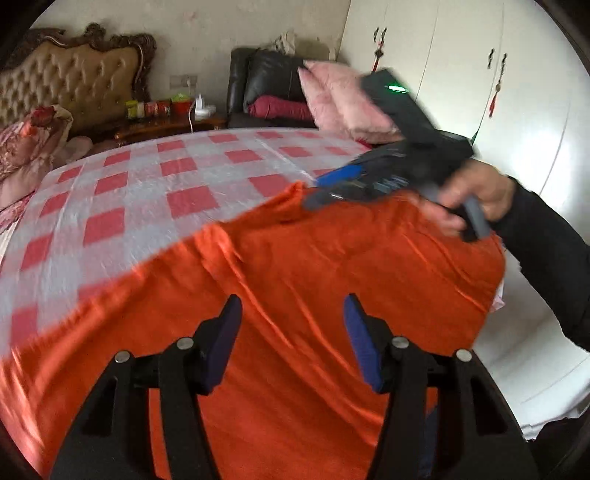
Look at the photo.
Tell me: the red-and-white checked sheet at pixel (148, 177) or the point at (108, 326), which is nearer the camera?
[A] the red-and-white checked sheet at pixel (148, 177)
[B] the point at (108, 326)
[B]

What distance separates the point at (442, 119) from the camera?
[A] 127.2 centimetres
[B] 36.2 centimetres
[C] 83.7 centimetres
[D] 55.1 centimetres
[C]

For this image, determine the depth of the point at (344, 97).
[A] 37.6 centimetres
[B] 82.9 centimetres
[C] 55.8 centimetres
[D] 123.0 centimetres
[B]

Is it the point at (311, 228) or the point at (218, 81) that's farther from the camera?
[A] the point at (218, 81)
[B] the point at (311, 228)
[A]

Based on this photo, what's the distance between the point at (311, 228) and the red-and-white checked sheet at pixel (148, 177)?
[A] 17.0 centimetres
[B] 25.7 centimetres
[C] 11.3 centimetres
[B]

